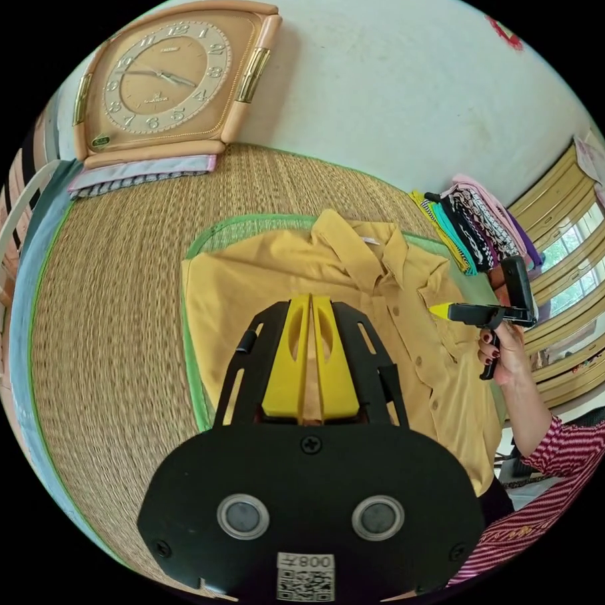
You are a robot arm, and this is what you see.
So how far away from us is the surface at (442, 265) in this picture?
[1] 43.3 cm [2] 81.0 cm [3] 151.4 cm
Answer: 1
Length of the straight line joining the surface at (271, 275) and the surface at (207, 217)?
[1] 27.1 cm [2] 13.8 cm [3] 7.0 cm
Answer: 2
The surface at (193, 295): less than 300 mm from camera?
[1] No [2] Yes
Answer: 2
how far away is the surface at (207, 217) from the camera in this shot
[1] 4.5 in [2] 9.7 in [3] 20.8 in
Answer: 2
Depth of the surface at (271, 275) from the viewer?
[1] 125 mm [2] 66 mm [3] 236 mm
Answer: 3
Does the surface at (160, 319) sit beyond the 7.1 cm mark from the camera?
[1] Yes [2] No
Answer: 1
